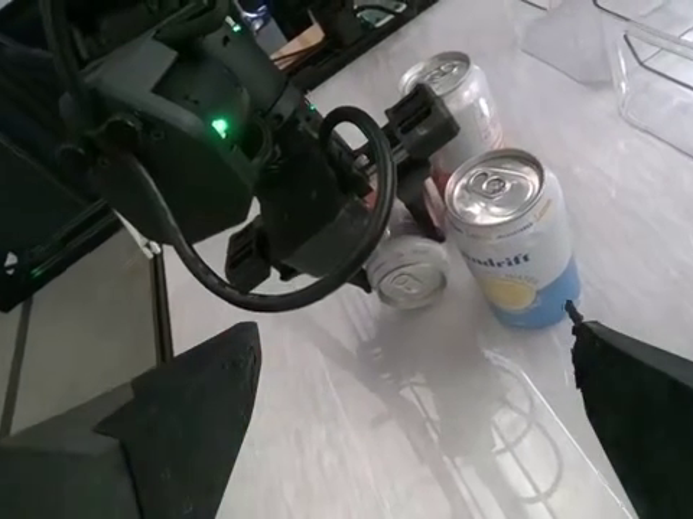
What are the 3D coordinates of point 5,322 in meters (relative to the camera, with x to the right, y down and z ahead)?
(-0.541, 0.100, 0.779)

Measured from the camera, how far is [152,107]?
0.594 feet

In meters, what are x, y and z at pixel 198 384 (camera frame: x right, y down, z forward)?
(-0.024, 0.020, 0.078)

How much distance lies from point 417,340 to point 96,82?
0.888ft

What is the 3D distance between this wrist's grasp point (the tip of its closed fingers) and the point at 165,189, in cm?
13.9

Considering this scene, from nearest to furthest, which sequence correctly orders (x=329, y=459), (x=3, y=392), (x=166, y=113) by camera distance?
(x=166, y=113) < (x=329, y=459) < (x=3, y=392)

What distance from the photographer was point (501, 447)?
29.4 centimetres

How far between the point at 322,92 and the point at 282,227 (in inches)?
17.43

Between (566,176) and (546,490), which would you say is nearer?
(546,490)

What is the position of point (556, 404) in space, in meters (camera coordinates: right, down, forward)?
(0.134, 0.093, 0.292)

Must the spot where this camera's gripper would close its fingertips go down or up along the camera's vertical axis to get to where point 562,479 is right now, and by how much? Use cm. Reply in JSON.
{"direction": "down", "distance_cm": 11.1}

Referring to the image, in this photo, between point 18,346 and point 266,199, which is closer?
point 266,199

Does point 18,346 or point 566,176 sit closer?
point 566,176

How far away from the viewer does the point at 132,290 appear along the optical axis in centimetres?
61.2

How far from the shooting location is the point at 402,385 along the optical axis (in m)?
0.35

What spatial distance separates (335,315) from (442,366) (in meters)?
0.12

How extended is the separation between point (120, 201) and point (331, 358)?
0.24 metres

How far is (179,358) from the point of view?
0.09 m

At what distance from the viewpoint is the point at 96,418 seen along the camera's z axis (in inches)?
2.57

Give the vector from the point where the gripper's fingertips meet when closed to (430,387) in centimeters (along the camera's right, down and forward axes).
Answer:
(4.4, 7.4, 23.2)

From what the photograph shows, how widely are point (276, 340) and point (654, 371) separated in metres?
0.38

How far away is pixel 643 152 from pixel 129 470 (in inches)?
16.30

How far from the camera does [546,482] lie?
27.2 centimetres

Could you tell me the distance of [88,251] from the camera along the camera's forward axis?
0.72 metres

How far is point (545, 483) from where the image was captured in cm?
27.2

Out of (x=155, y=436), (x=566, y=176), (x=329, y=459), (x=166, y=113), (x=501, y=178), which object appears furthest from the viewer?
(x=566, y=176)

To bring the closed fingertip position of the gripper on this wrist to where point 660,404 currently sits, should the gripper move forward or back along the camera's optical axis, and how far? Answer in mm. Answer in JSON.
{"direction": "back", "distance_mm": 34}
